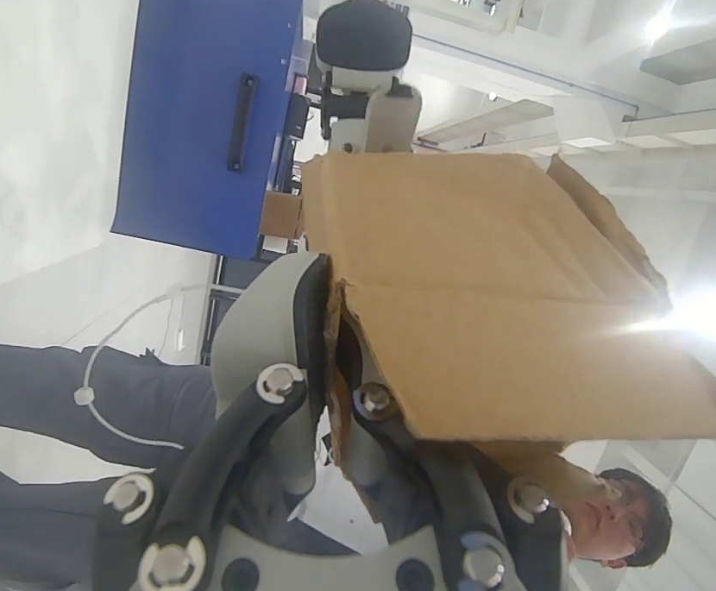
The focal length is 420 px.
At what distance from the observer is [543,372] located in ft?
0.316

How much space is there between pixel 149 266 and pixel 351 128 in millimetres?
2684

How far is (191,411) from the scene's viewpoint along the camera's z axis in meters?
0.787

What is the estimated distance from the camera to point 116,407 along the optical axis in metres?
0.779

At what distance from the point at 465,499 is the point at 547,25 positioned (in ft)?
23.913

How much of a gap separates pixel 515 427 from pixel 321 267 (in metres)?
0.067

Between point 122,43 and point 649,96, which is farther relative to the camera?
point 649,96

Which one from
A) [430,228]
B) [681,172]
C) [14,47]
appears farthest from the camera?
[681,172]

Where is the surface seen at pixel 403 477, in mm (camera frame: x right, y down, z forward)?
(9, 37, 85)

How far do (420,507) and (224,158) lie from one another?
609mm

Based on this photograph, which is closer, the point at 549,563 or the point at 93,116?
the point at 549,563

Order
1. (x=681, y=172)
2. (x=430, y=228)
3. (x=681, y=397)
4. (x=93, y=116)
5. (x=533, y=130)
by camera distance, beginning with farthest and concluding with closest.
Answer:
(x=533, y=130) → (x=681, y=172) → (x=93, y=116) → (x=430, y=228) → (x=681, y=397)

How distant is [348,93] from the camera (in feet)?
0.843

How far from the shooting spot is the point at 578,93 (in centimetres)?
540.3

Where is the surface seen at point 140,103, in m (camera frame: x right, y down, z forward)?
(-0.294, -0.259, 0.533)

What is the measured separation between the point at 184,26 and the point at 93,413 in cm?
70.6

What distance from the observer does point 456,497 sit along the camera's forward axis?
0.241ft

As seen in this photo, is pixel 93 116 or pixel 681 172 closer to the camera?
pixel 93 116

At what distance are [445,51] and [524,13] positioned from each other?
1.436m

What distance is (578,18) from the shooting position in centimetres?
532.2

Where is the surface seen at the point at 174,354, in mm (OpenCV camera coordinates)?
(-1608, 515, 3533)

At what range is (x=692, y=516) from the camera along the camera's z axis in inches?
176.05

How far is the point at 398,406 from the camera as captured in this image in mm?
89
